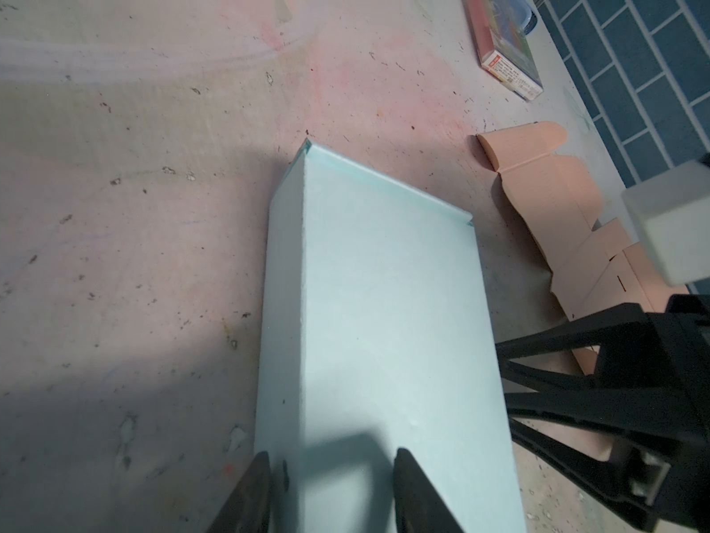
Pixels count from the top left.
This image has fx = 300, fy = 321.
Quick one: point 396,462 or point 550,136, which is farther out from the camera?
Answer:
Point 550,136
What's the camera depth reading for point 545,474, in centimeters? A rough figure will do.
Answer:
20 centimeters
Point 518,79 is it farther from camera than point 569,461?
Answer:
Yep
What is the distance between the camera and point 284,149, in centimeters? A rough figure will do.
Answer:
17 centimeters
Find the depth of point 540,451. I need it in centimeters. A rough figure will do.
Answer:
16 centimeters
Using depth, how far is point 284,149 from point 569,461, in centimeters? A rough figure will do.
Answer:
21 centimeters
